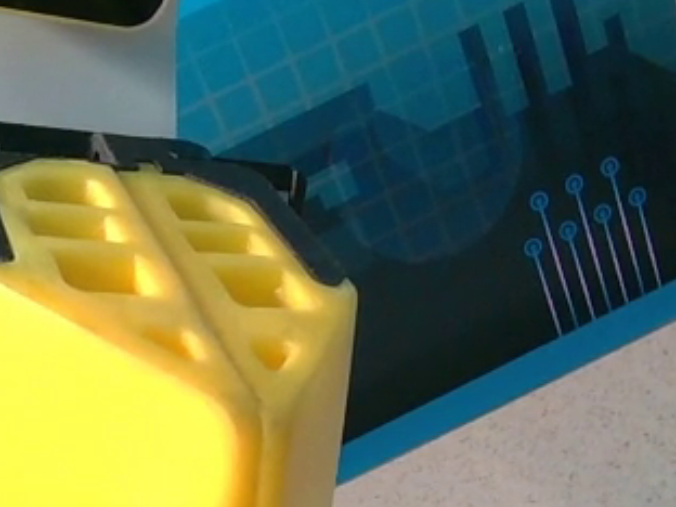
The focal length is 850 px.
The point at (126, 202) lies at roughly 0.113 meters from the camera.
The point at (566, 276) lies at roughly 0.862 meters from the camera.
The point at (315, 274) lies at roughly 0.111 meters from the camera.
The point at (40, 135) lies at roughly 0.137 meters from the camera.
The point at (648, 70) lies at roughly 0.846 meters from the camera.
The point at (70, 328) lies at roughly 0.081 meters from the camera.
